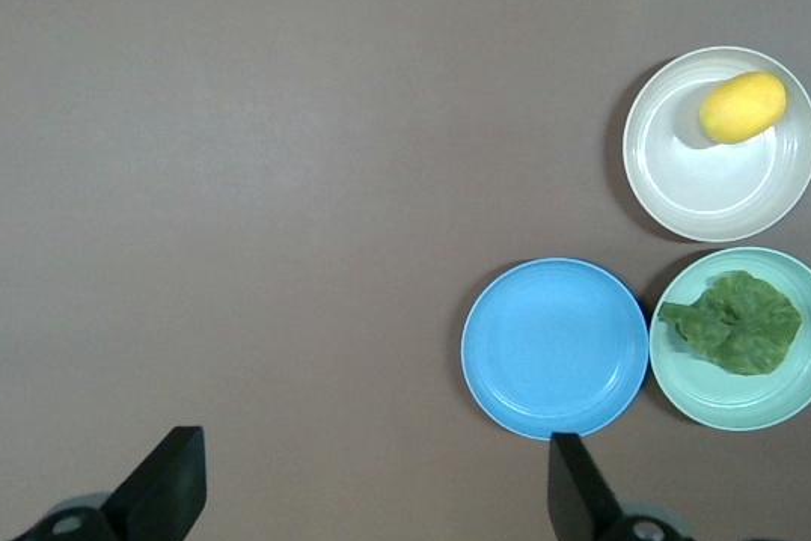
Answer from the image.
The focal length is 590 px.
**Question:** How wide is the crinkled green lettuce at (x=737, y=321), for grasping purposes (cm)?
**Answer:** 11.3 centimeters

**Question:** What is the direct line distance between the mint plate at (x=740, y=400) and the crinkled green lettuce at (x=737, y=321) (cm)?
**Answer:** 8.8 centimeters

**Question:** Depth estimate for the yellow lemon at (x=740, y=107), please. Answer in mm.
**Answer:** 547 millimeters

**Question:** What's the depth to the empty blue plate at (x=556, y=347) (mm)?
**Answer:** 633 millimeters

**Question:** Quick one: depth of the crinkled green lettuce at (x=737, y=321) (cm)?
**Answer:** 62.0 centimeters

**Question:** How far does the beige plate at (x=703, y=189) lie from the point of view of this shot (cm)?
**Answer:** 61.2 centimeters

